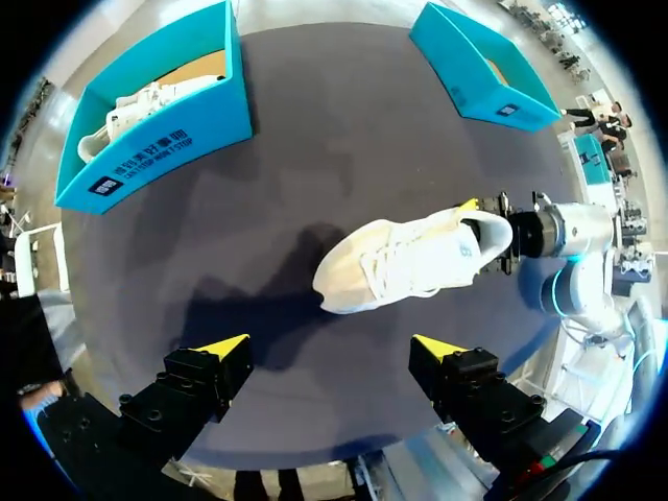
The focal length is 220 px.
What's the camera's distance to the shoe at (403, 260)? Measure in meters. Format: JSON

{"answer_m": 0.230}

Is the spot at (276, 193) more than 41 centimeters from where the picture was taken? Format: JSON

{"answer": false}

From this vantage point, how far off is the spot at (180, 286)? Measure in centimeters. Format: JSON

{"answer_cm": 28.5}

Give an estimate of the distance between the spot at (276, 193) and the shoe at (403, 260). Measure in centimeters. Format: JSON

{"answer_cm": 19.7}

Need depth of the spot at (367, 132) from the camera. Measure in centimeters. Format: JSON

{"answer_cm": 31.7}

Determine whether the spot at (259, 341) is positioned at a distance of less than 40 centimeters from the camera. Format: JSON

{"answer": true}

